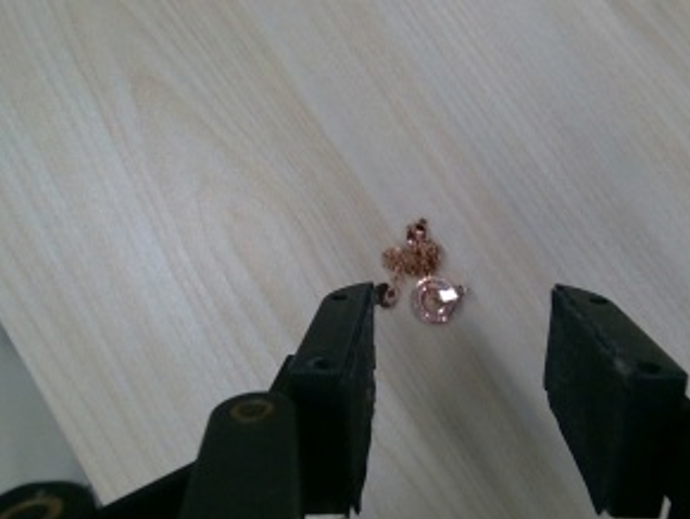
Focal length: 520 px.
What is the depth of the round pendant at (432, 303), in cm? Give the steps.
Actual span ≈ 1.3 cm
Edge pixels: (424, 321), (445, 278)
Span in pixels = sqrt((445 - 424)^2 + (321 - 278)^2) = 48 px
Depth = focal length * actual span / span in pixels = 520 * 1.3 / 48 = 14.1 cm
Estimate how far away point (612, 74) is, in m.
0.146
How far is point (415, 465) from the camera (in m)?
0.139
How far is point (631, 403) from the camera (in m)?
0.070
